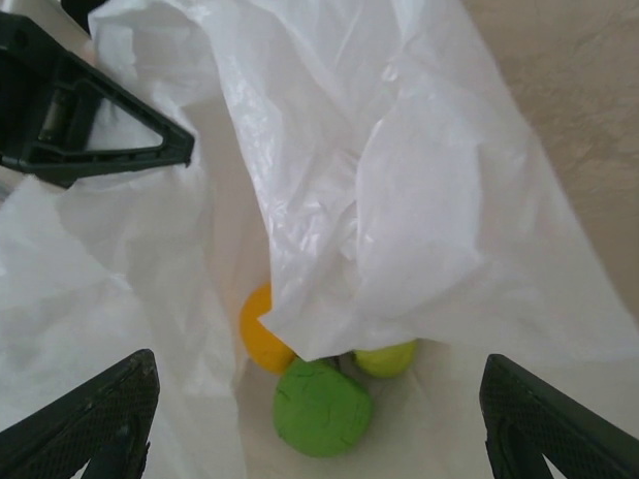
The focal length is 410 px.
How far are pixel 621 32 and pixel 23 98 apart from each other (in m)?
0.489

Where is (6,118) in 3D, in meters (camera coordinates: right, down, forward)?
(-0.150, -0.058, 0.191)

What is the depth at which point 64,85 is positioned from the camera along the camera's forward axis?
0.198m

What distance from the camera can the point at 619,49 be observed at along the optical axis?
0.376m

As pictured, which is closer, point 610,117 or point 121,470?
point 121,470

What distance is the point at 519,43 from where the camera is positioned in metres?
0.437

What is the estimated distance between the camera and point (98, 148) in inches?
8.36

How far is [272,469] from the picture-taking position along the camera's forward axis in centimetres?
33.0

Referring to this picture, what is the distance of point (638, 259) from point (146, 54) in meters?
0.342

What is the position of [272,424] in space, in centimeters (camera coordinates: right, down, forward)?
(-4.1, 16.0, 35.0)

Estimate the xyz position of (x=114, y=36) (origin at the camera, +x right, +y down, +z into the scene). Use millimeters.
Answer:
(-106, -105, 206)

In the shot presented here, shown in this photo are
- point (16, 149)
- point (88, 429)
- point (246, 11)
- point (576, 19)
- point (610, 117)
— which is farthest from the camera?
point (576, 19)

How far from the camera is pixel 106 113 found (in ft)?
0.698

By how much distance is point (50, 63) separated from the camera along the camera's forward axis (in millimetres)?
195

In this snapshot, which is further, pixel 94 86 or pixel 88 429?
pixel 94 86

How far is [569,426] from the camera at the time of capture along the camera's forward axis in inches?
2.74

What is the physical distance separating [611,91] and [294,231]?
36.3 centimetres

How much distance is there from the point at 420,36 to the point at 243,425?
334mm

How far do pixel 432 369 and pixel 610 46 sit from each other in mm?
346

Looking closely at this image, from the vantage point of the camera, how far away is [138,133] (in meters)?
0.212

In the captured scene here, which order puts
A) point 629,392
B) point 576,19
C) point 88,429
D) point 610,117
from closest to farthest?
point 88,429 < point 629,392 < point 610,117 < point 576,19

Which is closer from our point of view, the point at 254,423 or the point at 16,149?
the point at 16,149

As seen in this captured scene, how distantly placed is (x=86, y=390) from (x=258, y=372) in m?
0.324
